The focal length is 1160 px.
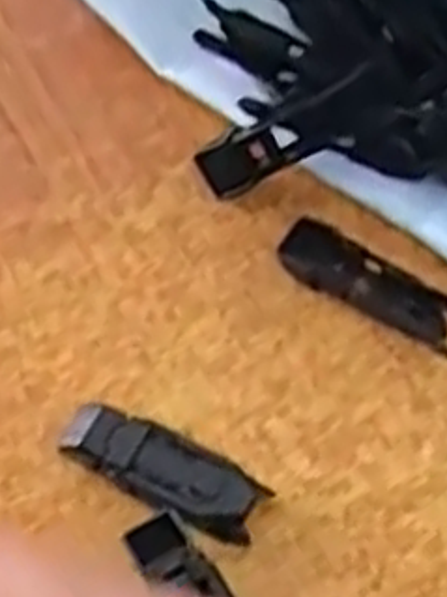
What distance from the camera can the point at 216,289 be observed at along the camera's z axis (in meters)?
0.397

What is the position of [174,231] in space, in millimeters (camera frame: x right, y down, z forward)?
(-17, -23, 411)

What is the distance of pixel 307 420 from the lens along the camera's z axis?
376 mm

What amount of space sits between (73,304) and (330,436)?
98mm

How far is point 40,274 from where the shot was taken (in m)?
0.404

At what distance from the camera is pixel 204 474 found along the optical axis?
357 mm

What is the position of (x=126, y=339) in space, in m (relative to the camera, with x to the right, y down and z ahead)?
(-0.032, 0.014, 0.391)

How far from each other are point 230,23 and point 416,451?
0.166m

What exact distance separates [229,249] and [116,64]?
0.085 metres

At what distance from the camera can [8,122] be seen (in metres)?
0.431

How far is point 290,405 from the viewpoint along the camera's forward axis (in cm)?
37.9

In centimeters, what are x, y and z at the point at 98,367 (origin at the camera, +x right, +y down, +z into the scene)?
(-4.1, 2.3, 38.7)

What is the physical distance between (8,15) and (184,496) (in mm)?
201

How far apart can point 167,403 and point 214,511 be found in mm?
47

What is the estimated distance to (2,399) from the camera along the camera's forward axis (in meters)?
0.383

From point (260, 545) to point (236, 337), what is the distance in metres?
0.072

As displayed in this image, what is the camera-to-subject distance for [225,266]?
403 mm

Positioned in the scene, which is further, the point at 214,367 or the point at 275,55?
the point at 275,55

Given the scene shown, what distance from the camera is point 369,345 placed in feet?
1.270
